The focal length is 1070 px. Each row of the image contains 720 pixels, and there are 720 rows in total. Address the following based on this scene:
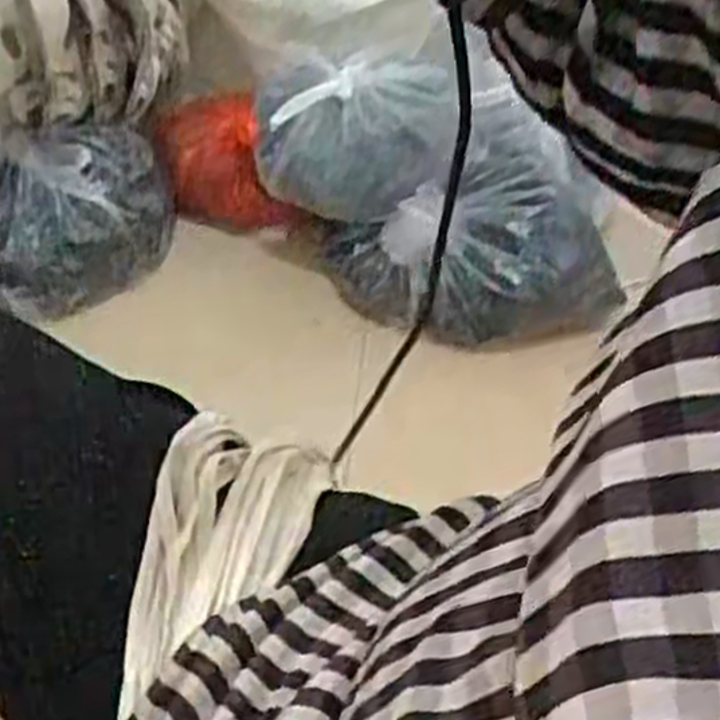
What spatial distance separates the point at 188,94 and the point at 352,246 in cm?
23.6

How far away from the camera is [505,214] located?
1.131 m

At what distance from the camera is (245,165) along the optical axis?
1.178m

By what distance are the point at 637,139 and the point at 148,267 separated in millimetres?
858

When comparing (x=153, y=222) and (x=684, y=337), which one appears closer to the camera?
(x=684, y=337)

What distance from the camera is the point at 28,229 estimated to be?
107.9 centimetres

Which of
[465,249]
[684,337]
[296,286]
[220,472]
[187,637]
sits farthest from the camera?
[296,286]

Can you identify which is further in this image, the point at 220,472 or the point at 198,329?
the point at 198,329

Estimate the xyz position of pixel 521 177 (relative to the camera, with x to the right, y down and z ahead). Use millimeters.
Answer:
(164, -185, 1146)

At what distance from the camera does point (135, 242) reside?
1.148 meters

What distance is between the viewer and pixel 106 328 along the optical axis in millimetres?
1179

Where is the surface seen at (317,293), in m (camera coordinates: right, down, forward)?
(-0.049, -0.074, 1.227)

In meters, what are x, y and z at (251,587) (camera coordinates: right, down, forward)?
(-0.045, 0.095, 0.441)

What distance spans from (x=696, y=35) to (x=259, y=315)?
89.3 centimetres

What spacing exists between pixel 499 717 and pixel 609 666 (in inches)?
2.43

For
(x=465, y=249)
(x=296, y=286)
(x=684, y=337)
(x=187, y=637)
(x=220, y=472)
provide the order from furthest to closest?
(x=296, y=286) → (x=465, y=249) → (x=220, y=472) → (x=187, y=637) → (x=684, y=337)

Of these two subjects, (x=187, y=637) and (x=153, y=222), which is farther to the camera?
(x=153, y=222)

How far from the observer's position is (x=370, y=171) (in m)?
1.131

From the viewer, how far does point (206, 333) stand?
1228 millimetres

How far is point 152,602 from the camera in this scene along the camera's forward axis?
45.4 centimetres

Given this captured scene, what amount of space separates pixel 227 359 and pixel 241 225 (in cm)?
15.4

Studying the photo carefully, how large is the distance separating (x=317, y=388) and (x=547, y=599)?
101.5 cm

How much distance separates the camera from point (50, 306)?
113.1 cm
